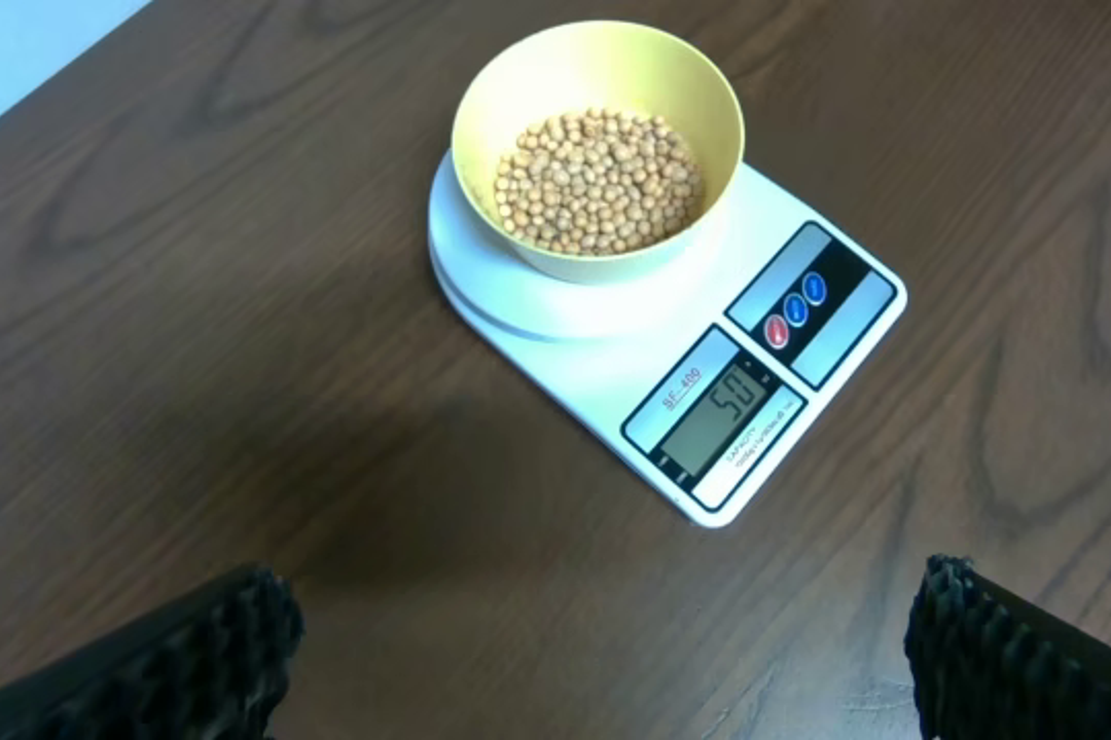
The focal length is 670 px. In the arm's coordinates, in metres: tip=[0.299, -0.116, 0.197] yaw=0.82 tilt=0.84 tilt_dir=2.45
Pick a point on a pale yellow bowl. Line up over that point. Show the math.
Pale yellow bowl: at (595, 62)
Spot straight below the gripper: (635, 630)
Error right in the picture ≈ -0.016 m
Error up in the picture ≈ 0.238 m
Picture right, in the arm's axes = (cos(yaw), sin(yaw)) = (cos(0.82), sin(0.82)) = (0.682, 0.731)
Picture up, in the arm's axes = (-sin(yaw), cos(yaw)) = (-0.731, 0.682)
Move = error right × picture right + error up × picture up = -0.016 × (0.682, 0.731) + 0.238 × (-0.731, 0.682) = (-0.185, 0.151) m
New position = tip + move = (0.299, -0.116) + (-0.185, 0.151) = (0.114, 0.035) m
Length of the move = √((-0.185)² + 0.151²) = 0.239 m
Already lined up (within 0.02 m)? 0.239 ≥ 0.02, so no
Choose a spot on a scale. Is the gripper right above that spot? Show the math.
Scale: at (696, 358)
Spot straight below the gripper: (635, 630)
Error right in the picture ≈ 0.028 m
Error up in the picture ≈ 0.114 m
Picture right, in the arm's axes = (cos(yaw), sin(yaw)) = (cos(0.82), sin(0.82)) = (0.682, 0.731)
Picture up, in the arm's axes = (-sin(yaw), cos(yaw)) = (-0.731, 0.682)
Move = error right × picture right + error up × picture up = 0.028 × (0.682, 0.731) + 0.114 × (-0.731, 0.682) = (-0.064, 0.098) m
New position = tip + move = (0.299, -0.116) + (-0.064, 0.098) = (0.235, -0.018) m
Length of the move = √((-0.064)² + 0.098²) = 0.117 m
Lined up (within 0.02 m)? 0.117 ≥ 0.02, so no
